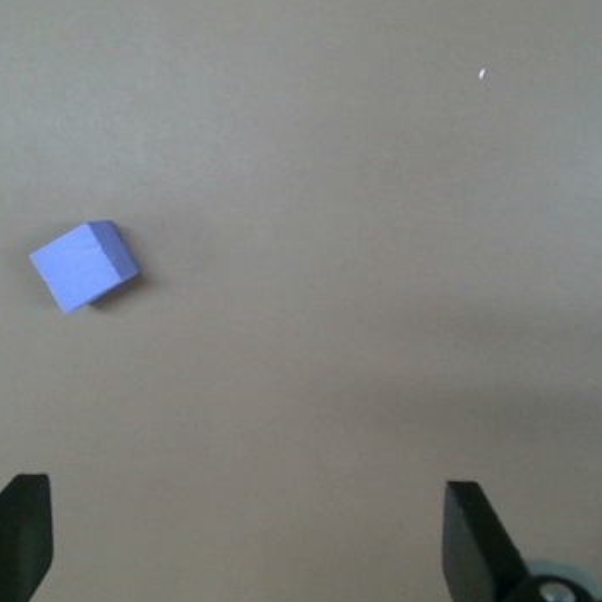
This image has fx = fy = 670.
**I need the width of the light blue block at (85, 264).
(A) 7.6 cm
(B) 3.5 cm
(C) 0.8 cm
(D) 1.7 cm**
(A)

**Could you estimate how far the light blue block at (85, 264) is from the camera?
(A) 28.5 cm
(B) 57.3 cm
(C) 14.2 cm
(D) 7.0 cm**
(B)

